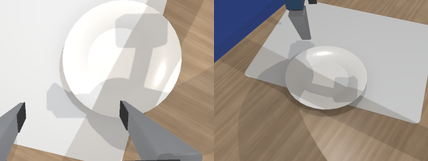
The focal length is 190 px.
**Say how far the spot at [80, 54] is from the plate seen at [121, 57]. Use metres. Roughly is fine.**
I get 0.06 meters.

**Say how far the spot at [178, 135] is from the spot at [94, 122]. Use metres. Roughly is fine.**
I get 0.12 meters.

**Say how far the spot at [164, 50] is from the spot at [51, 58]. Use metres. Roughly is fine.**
I get 0.15 meters.

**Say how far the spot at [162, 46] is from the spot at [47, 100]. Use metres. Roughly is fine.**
I get 0.17 meters.

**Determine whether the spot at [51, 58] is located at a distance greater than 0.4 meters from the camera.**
no

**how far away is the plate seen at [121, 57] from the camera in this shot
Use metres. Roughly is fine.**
0.26 meters.

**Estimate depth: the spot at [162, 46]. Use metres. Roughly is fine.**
Roughly 0.25 meters from the viewpoint.

